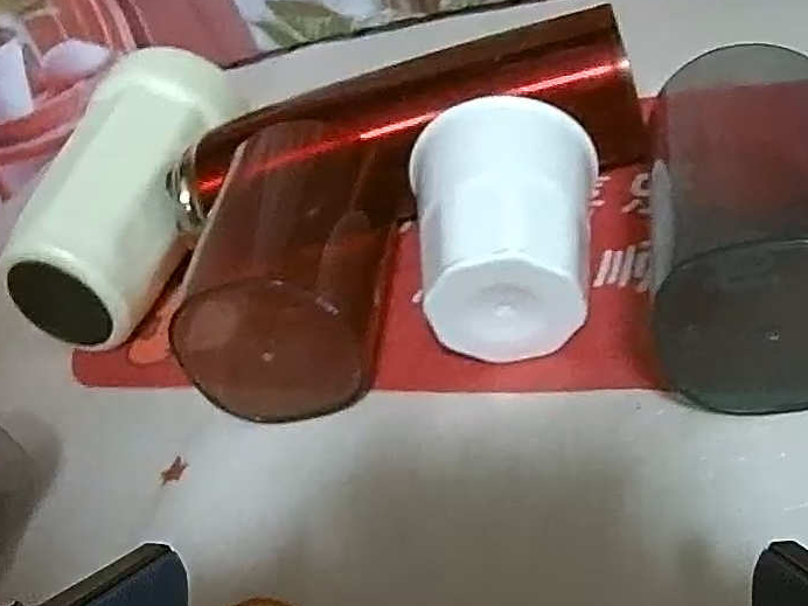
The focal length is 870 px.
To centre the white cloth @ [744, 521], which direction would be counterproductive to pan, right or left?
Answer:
Left
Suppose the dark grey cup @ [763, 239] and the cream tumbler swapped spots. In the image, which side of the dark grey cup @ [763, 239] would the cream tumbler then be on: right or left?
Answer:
Right
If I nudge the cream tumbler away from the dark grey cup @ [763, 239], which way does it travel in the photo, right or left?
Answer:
Left
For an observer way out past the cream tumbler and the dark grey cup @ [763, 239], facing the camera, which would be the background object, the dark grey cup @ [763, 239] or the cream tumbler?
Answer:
The dark grey cup
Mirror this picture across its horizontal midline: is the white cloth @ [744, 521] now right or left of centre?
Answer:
Right
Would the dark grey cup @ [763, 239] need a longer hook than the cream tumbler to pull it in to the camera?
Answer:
No
